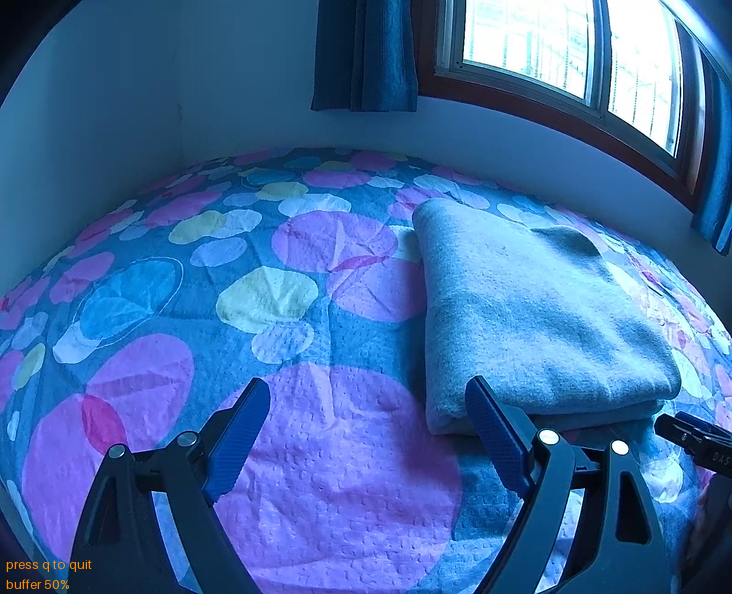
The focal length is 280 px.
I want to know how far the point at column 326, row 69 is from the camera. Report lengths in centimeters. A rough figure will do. 48 centimetres
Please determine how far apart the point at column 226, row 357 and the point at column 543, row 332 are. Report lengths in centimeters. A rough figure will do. 23 centimetres
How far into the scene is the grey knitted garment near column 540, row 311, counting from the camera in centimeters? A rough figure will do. 18 centimetres
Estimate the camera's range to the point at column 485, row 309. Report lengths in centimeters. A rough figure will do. 17 centimetres
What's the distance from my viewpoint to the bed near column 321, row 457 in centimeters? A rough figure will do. 14 centimetres
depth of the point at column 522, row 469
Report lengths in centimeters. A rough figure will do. 6 centimetres
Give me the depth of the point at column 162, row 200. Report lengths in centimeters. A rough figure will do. 48 centimetres
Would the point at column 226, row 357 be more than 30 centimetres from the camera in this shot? nope
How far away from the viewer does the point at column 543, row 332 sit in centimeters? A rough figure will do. 17 centimetres
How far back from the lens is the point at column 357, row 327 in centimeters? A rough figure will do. 22 centimetres
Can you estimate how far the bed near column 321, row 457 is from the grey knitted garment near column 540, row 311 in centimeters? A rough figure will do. 18 centimetres
